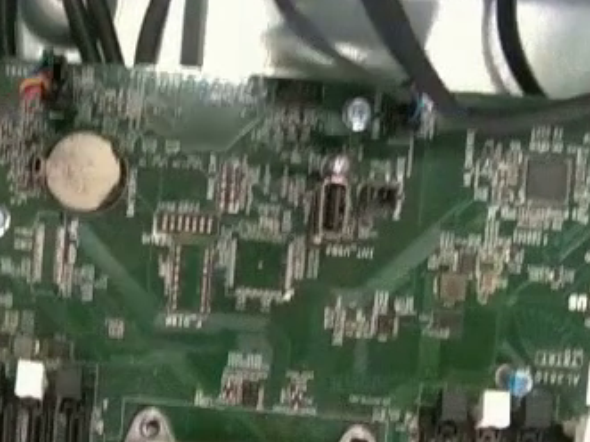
The chip at pixel (x=549, y=173) measures 1.2 centimetres across.
In this image, the depth of the chip at pixel (x=549, y=173) is roughly 18.7 centimetres.
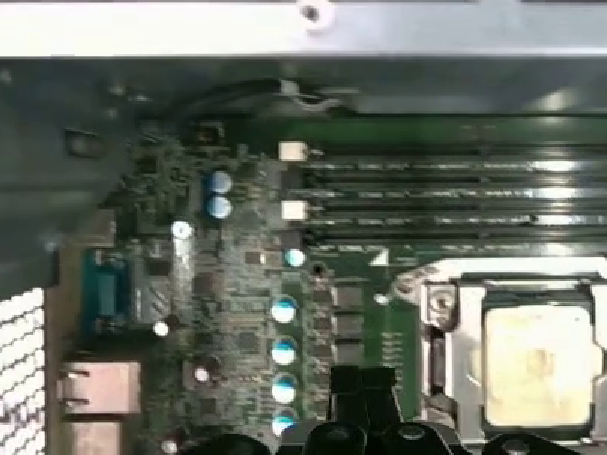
The pale square chip at pixel (x=541, y=356) measures 4.3 centimetres across.
In this image, the depth of the pale square chip at pixel (x=541, y=356) is roughly 21.3 centimetres.
